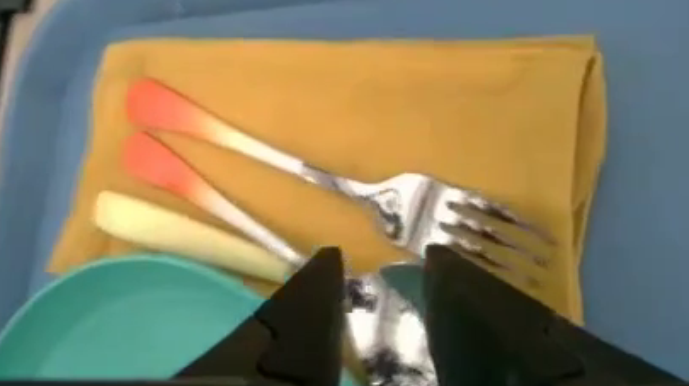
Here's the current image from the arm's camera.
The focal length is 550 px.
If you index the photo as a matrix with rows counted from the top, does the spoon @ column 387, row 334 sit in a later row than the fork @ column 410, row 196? Yes.
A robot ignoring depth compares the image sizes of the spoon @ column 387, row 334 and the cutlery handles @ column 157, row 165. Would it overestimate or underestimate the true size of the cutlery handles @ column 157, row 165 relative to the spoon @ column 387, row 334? Underestimate.
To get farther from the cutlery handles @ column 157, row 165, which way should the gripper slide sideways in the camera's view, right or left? Right.
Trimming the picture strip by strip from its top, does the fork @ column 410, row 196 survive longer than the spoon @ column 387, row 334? No.
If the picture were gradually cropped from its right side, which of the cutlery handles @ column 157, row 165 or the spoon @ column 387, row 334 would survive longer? The cutlery handles.
